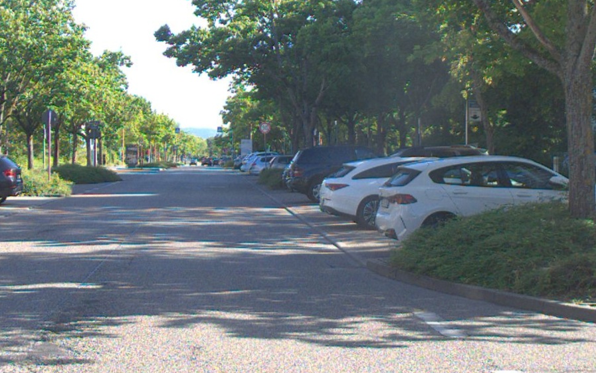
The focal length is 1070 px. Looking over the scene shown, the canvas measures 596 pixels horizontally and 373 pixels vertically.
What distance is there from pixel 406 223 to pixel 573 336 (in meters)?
6.70

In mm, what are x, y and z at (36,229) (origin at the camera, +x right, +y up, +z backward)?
(-5631, -888, -22862)

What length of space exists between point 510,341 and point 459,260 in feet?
12.4

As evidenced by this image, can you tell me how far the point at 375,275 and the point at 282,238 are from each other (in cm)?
633

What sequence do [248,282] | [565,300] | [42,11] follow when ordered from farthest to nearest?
[42,11] > [248,282] > [565,300]

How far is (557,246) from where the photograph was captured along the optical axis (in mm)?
12554

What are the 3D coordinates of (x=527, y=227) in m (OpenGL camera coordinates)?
(2.78, -0.47, -13.19)

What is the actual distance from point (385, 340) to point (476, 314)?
2122 mm

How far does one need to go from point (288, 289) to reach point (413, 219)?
13.3 ft

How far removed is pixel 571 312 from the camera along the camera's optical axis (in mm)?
11128

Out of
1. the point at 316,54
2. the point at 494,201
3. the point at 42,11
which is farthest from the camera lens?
the point at 42,11

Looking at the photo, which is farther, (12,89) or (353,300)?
(12,89)

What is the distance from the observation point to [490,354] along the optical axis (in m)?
8.81

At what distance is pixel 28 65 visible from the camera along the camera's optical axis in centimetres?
6160

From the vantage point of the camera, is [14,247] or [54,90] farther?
[54,90]

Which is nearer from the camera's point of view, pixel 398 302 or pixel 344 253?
pixel 398 302

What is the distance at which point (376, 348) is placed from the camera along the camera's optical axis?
29.3 ft

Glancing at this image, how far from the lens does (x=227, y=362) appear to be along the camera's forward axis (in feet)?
26.9

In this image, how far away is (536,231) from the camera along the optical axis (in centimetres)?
1273

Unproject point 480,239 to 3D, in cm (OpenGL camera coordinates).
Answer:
(228, -62, -1364)

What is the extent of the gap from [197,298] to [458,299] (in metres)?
2.92

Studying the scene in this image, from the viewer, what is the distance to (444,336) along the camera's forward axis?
31.2ft

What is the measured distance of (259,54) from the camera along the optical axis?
52421 millimetres
